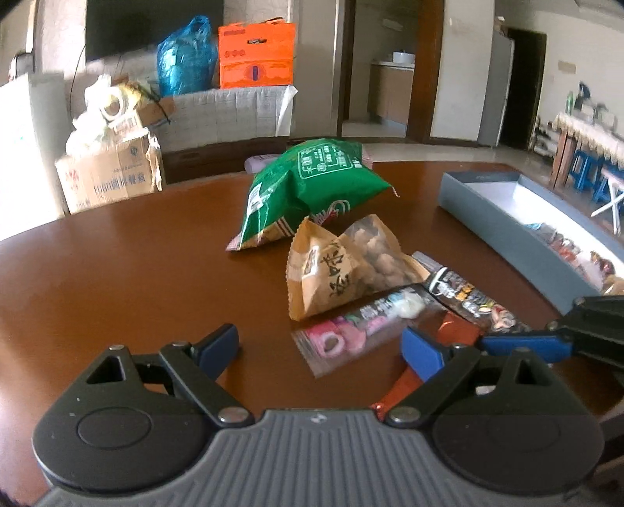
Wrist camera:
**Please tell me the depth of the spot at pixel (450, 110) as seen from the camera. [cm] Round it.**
254 cm.

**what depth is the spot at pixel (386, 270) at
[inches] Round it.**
8 in.

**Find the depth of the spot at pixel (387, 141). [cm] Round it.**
255 cm.

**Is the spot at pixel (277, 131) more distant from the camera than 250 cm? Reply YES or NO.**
NO.

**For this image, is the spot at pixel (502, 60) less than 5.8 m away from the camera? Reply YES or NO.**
YES.

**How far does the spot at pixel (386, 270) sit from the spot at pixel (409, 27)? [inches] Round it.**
171 in.

